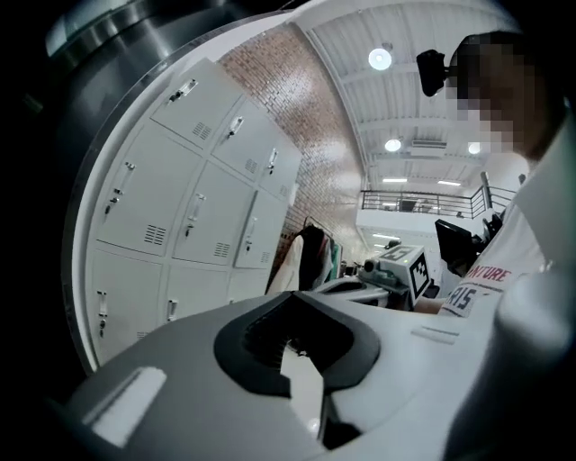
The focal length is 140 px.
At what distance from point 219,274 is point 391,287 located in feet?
2.19

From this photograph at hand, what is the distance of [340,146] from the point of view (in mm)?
2895

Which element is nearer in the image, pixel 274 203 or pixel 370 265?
pixel 370 265

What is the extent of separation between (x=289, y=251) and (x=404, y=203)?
520.6 centimetres

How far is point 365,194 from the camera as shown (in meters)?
4.93

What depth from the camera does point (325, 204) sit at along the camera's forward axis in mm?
2451

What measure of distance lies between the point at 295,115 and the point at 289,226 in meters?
1.52

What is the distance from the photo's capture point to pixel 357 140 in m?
4.18

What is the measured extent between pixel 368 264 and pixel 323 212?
2314 mm

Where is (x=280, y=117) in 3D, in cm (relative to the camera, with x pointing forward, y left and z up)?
(133.3, 9.4, 130.6)

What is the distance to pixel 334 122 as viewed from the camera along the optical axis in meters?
2.53

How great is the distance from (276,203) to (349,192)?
3.49m

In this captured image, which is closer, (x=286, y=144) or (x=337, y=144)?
(x=286, y=144)

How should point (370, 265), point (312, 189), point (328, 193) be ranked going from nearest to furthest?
1. point (370, 265)
2. point (312, 189)
3. point (328, 193)

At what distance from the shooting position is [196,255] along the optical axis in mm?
509

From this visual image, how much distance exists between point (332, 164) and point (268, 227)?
95.50 inches

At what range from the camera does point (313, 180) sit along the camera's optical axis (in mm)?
2042

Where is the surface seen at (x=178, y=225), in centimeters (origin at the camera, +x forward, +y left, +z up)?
(44.2, 42.3, 1.2)

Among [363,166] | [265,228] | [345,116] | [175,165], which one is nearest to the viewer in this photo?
[175,165]

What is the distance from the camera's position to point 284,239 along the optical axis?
1629 millimetres

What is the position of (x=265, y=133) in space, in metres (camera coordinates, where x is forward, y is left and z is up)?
(0.704, 0.138, 0.563)

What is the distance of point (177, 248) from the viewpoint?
1.460 ft

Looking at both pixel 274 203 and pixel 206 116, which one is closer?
pixel 206 116
